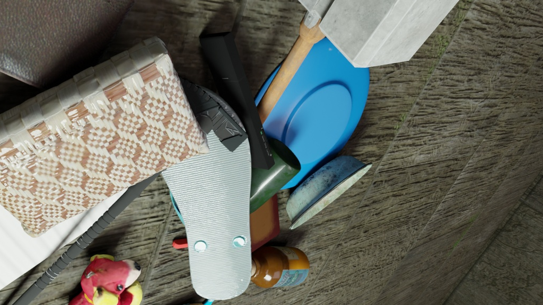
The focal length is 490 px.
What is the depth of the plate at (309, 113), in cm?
64.8
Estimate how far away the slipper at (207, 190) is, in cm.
54.3
